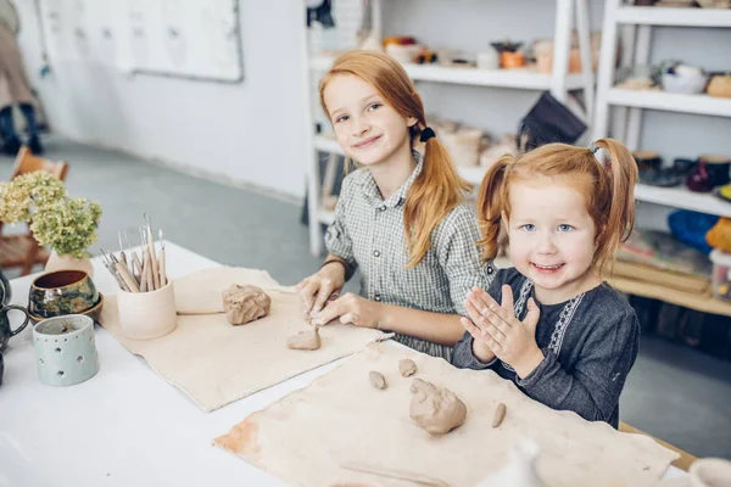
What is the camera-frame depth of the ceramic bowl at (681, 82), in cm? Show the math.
Edges: (661, 82), (706, 84)
Physical size across the line of sight ≈ 15.3 cm
Size in pixels = √((706 - 661)² + (84 - 82)²) = 45 px
Focal length ≈ 640 px
Distance from the camera = focal length × physical size / size in pixels = 640 × 15.3 / 45 = 217.6 cm
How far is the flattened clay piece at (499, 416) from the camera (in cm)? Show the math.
Edges: (503, 402), (495, 428)
Physical size across the line of sight ≈ 3.8 cm
Size in pixels = √((503 - 495)² + (428 - 402)²) = 27 px
Distance from the camera = focal length × physical size / size in pixels = 640 × 3.8 / 27 = 90.1 cm
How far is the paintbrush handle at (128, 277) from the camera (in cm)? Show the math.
Edges: (117, 262), (136, 292)
Physical size across the line of sight ≈ 6.7 cm
Size in pixels = √((136 - 117)² + (292 - 262)²) = 36 px
Distance from the camera = focal length × physical size / size in pixels = 640 × 6.7 / 36 = 119.1 cm
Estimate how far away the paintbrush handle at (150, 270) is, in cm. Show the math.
Edges: (149, 246), (149, 291)
Physical size across the line of sight ≈ 8.4 cm
Size in pixels = 291 - 246 = 45 px
Distance from the camera = focal length × physical size / size in pixels = 640 × 8.4 / 45 = 119.5 cm
